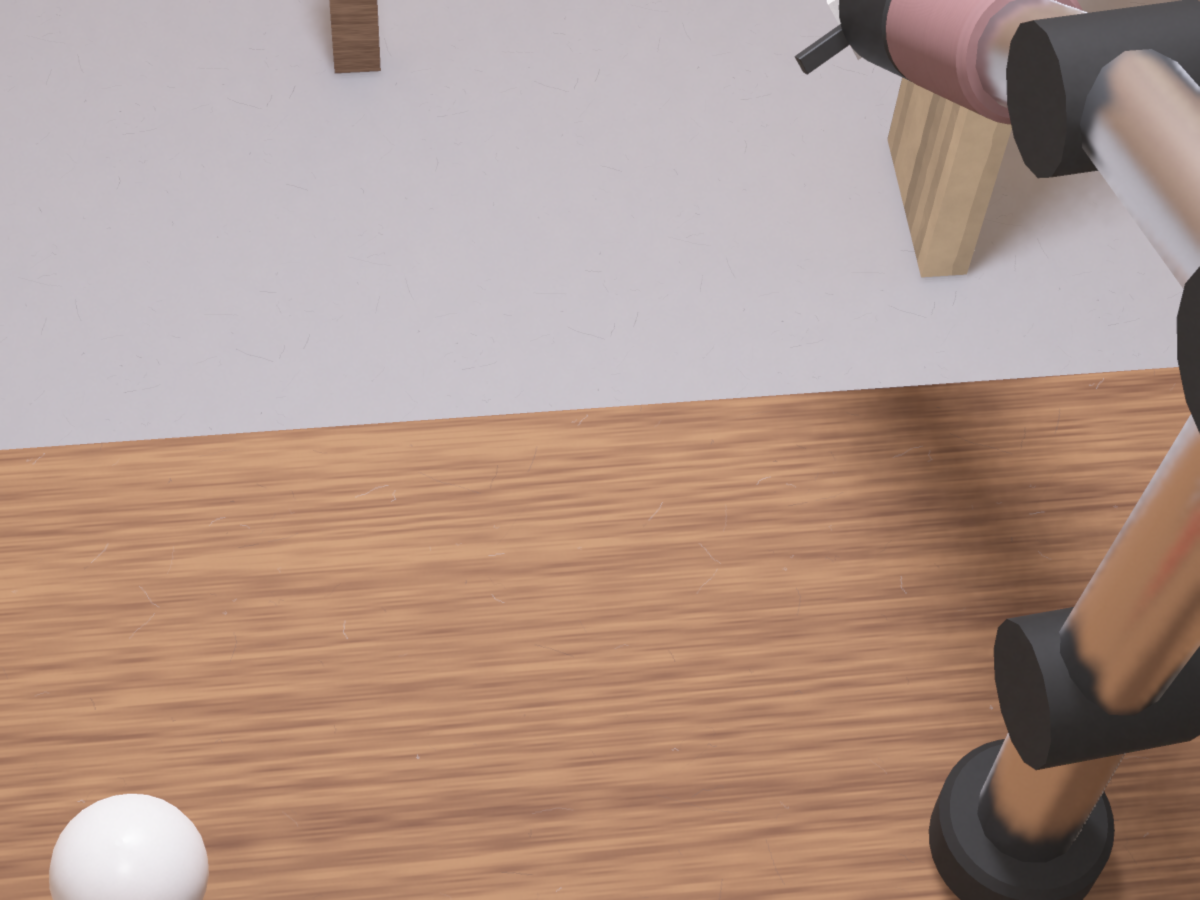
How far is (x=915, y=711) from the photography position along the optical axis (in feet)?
3.44

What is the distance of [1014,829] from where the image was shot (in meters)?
0.95

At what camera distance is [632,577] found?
108.1cm

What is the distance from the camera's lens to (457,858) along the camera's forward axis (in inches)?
39.28

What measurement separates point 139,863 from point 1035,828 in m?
0.38

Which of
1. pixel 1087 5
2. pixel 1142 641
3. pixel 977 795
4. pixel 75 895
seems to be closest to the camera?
pixel 1142 641

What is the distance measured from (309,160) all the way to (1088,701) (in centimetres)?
164.0

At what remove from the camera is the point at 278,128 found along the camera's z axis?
2378 mm

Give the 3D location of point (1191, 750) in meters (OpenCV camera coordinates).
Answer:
(0.277, 0.141, 1.045)

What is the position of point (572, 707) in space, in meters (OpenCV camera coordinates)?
(-0.013, 0.120, 1.041)

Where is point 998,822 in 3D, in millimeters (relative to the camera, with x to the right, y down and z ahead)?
(172, 161, 961)

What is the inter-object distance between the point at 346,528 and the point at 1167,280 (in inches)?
56.95

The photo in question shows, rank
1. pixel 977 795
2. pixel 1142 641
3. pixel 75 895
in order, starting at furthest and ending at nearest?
pixel 977 795
pixel 75 895
pixel 1142 641

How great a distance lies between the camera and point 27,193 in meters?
2.31

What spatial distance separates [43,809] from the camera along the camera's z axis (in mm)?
1000

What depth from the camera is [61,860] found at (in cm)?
93.0

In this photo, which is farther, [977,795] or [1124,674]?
[977,795]

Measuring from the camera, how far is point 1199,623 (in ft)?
2.54

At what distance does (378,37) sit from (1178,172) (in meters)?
1.74

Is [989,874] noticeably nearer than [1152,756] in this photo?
Yes

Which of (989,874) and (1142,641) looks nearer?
(1142,641)

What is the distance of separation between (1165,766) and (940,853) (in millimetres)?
126

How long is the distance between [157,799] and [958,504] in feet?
1.38
